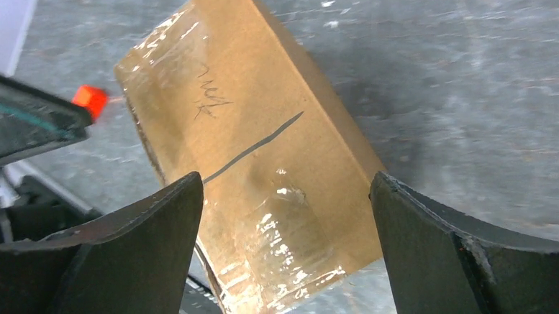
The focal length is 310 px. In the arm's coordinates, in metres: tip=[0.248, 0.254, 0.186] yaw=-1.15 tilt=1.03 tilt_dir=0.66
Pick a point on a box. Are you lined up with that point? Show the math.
Box: at (243, 119)
Where the gripper would land, going straight down: (300, 177)
Gap right in the image ≈ -0.034 m
Gap up in the image ≈ 0.033 m
Image right, in the arm's axes = (cos(yaw), sin(yaw)) = (cos(-1.15), sin(-1.15)) = (0.408, -0.913)
Image up, in the arm's axes = (-sin(yaw), cos(yaw)) = (0.913, 0.408)
Move = gap right * image right + gap up * image up = -0.034 * (0.408, -0.913) + 0.033 * (0.913, 0.408) = (0.016, 0.045) m
New position = tip + move = (0.248, 0.254) + (0.016, 0.045) = (0.264, 0.299) m
Distance to move = sqrt(0.016^2 + 0.045^2) = 0.048 m
Lined up (within 0.02 m)? 0.048 >= 0.02, so no
